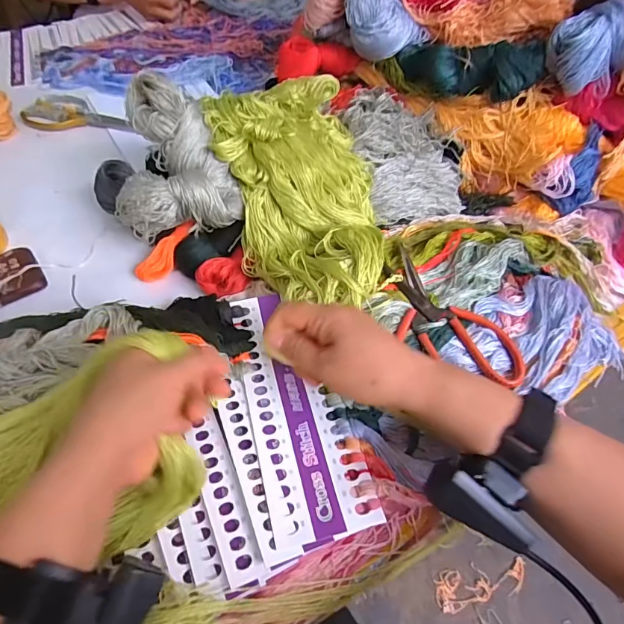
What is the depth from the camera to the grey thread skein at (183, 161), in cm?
50.8
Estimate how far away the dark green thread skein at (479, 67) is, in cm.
60.8
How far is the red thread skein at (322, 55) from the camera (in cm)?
71.1
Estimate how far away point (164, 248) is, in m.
0.532
